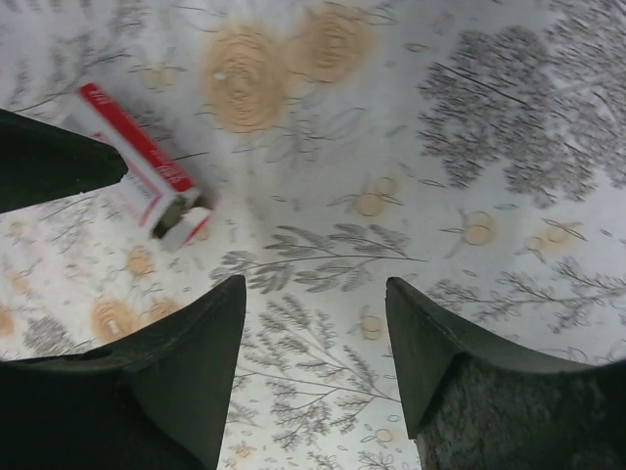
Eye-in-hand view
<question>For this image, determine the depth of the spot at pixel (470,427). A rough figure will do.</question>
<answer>0.07 meters</answer>
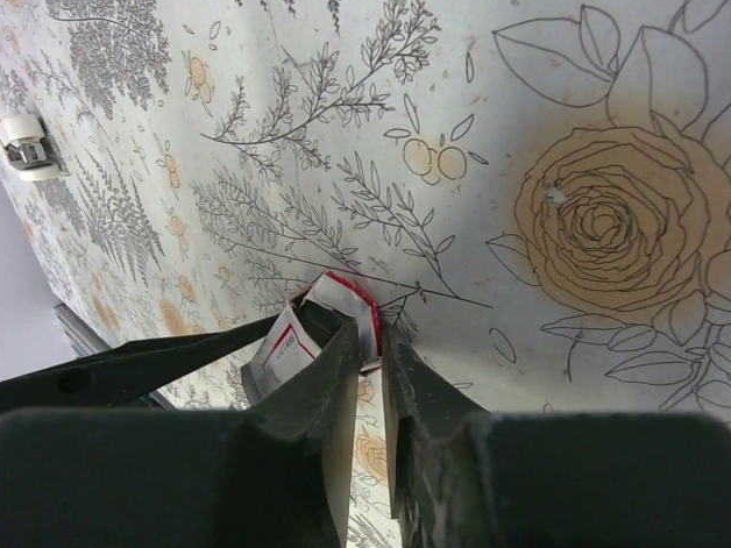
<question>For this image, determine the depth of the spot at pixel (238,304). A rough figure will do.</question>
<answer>0.23 meters</answer>
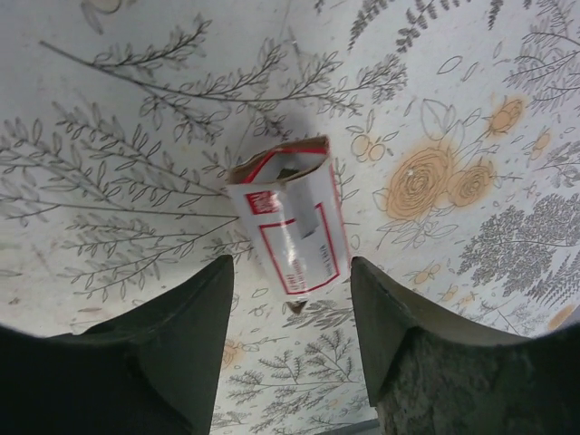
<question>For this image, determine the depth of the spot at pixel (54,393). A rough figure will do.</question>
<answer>0.04 meters</answer>
